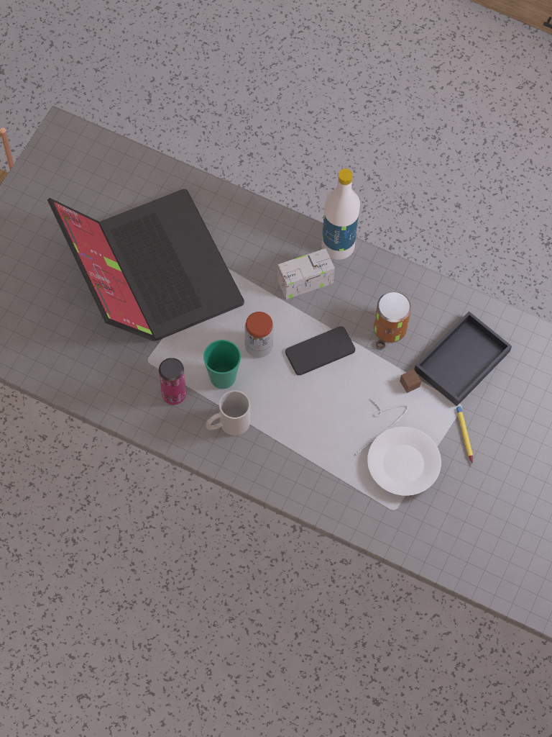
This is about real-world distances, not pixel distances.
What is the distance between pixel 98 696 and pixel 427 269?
141.8 cm

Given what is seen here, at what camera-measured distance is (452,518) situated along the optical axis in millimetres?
3321

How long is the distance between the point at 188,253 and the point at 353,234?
0.377 m

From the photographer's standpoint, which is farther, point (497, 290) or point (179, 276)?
point (497, 290)

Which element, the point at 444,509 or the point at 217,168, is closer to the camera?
the point at 444,509

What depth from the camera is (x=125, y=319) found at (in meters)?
3.378

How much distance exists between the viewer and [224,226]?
360.6 centimetres

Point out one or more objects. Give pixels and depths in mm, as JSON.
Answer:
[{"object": "cup", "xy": [222, 363], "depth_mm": 3443}, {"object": "mug", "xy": [232, 413], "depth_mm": 3407}]

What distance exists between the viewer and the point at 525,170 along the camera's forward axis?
4741mm

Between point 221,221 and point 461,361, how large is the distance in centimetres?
63.8

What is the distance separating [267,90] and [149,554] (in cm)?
152.0

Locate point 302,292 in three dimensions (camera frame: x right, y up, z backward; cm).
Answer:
(6.0, 17.0, -353.1)

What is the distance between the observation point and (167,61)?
4.884 m

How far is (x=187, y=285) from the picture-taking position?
138.78 inches

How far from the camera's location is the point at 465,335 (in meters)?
3.496

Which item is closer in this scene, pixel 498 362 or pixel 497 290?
pixel 498 362

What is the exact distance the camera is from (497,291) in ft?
14.986

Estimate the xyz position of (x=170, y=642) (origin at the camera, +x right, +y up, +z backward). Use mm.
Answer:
(-275, -714, -4121)
